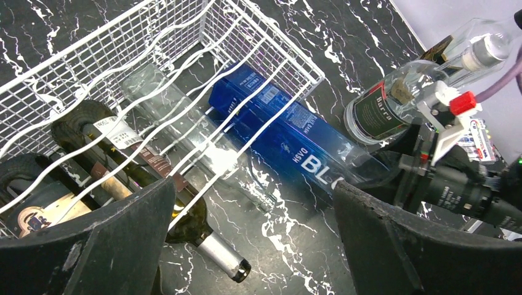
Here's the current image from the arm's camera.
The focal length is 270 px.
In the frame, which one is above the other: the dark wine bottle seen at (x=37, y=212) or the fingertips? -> the fingertips
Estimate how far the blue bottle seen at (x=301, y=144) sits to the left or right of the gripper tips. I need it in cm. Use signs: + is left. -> -6.2
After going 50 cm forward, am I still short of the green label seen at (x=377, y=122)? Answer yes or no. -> no
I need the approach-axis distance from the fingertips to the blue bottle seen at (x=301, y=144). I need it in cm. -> 14.6
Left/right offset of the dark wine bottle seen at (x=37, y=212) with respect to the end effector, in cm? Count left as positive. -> 22.0
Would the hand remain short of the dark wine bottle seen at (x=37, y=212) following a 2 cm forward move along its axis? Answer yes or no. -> yes
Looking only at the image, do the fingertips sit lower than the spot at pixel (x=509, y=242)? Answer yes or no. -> no
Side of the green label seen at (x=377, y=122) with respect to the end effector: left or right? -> right
